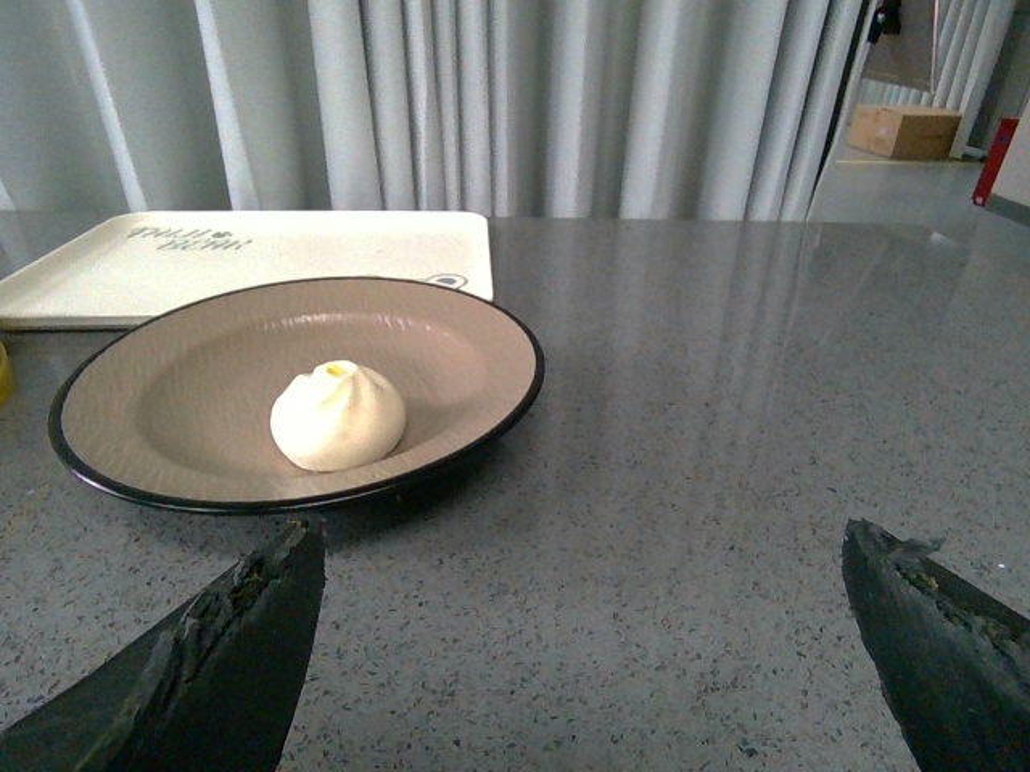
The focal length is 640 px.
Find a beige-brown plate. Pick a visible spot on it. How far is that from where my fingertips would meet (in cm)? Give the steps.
Where the fingertips would meet: pixel (566, 538), depth ≈ 10.0 cm
Beige-brown plate: pixel (158, 422), depth ≈ 28.9 cm
Forward = object depth - fingertip depth = 28.9 - 10.0 = 18.9 cm
Right of the fingertips ≈ -17.0 cm
Down from the fingertips ≈ -1.0 cm
Total distance = √(forward² + right² + down²) = √(18.9² + (-17.0)² + (-1.0)²) = 25.4 cm
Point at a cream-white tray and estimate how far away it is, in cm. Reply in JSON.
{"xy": [145, 264], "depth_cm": 56.3}
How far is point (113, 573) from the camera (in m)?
0.25
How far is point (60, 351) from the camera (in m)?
0.42
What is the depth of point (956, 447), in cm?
34.1
